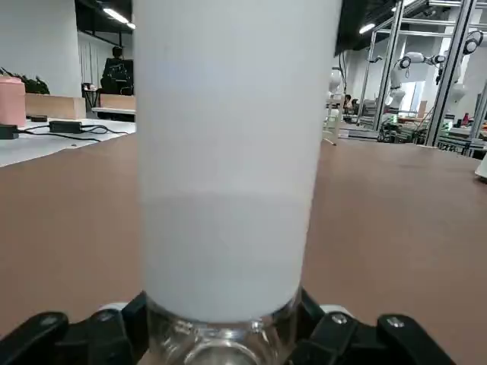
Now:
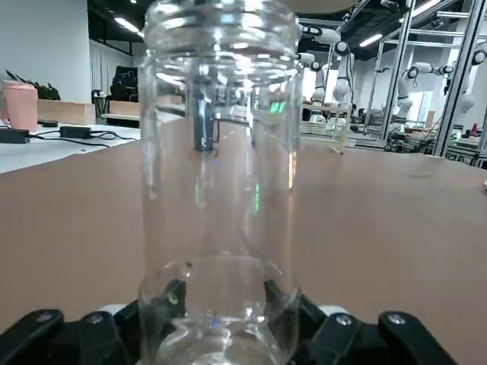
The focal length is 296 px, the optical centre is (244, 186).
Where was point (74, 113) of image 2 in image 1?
[63, 107]
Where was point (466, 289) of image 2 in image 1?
[456, 277]
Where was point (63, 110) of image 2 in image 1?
[52, 104]
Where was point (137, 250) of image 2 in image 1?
[130, 246]
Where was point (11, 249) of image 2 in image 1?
[0, 247]
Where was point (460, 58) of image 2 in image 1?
[452, 47]
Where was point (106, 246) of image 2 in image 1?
[98, 242]
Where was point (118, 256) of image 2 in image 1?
[110, 252]
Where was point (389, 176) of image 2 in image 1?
[382, 166]
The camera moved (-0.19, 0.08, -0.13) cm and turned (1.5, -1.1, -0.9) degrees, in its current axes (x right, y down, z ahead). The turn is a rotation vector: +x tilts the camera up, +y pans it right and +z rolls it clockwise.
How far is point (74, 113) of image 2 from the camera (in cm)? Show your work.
In image 1: (63, 107)
Lens distortion: small
With the camera's turn undone = (63, 107) rotated by (-1.5, 1.1, 0.9) degrees = (73, 113)
Disparity in x = 73 - 74 = -1 px, too small to triangulate
Estimated depth ~ 132.7 cm
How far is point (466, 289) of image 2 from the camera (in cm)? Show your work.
In image 1: (456, 277)
Lens distortion: small
With the camera's turn undone = (456, 277) rotated by (-1.5, 1.1, 0.9) degrees = (465, 290)
Disparity in x = 465 - 466 = -1 px, too small to triangulate
Estimated depth ~ 25.4 cm
